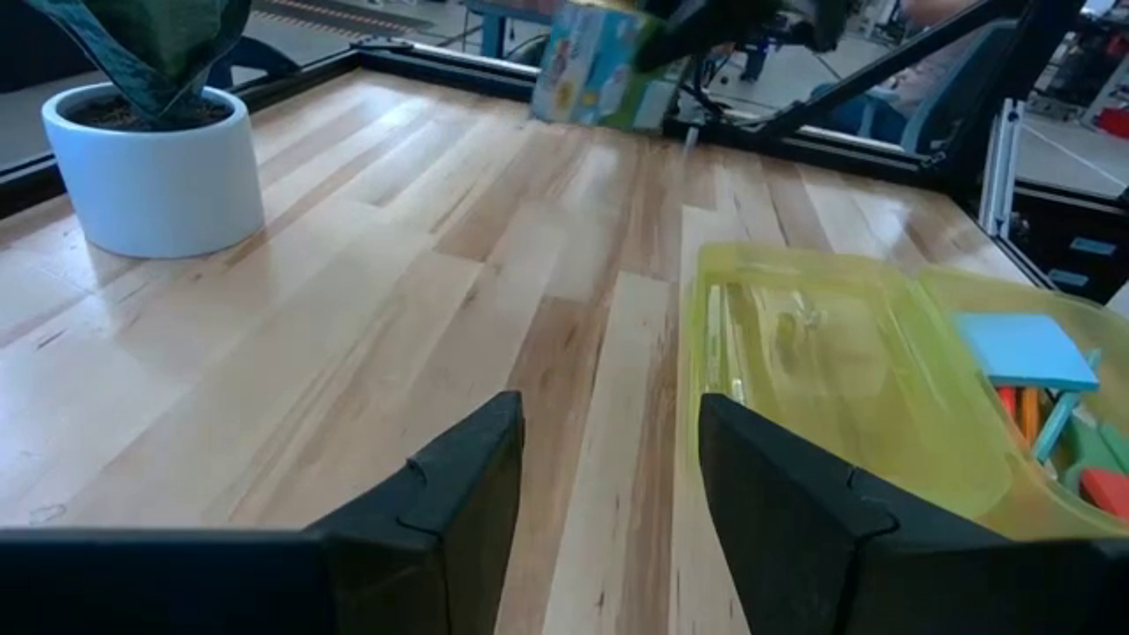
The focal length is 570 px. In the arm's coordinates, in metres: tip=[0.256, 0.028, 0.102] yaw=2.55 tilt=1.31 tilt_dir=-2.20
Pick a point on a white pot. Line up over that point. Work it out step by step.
White pot: pixel (163, 186)
Going straight down, the gripper lands: below the image
Error right in the image ≈ -0.223 m
Error up in the image ≈ 0.213 m
Image right, in the arm's axes = (cos(yaw), sin(yaw)) = (cos(2.55), sin(2.55)) = (-0.830, 0.558)
Image up, in the arm's axes = (-sin(yaw), cos(yaw)) = (-0.558, -0.830)
Move = error right * image right + error up * image up = -0.223 * (-0.830, 0.558) + 0.213 * (-0.558, -0.830) = (0.066, -0.301) m
Goal = tip + move = (0.256, 0.028) + (0.066, -0.301) = (0.322, -0.273) m
Distance to move = sqrt(0.066^2 + (-0.301)^2) = 0.308 m
Lined up before moving (within 0.02 m)? 0.308 >= 0.02, so no
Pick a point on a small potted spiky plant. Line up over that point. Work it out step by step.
Small potted spiky plant: pixel (147, 131)
Going straight down, the gripper lands: below the image
Error right in the image ≈ -0.237 m
Error up in the image ≈ 0.232 m
Image right, in the arm's axes = (cos(yaw), sin(yaw)) = (cos(2.55), sin(2.55)) = (-0.830, 0.558)
Image up, in the arm's axes = (-sin(yaw), cos(yaw)) = (-0.558, -0.830)
Move = error right * image right + error up * image up = -0.237 * (-0.830, 0.558) + 0.232 * (-0.558, -0.830) = (0.067, -0.325) m
Goal = tip + move = (0.256, 0.028) + (0.067, -0.325) = (0.323, -0.297) m
Distance to move = sqrt(0.067^2 + (-0.325)^2) = 0.332 m
Lined up before moving (within 0.02 m)? 0.332 >= 0.02, so no
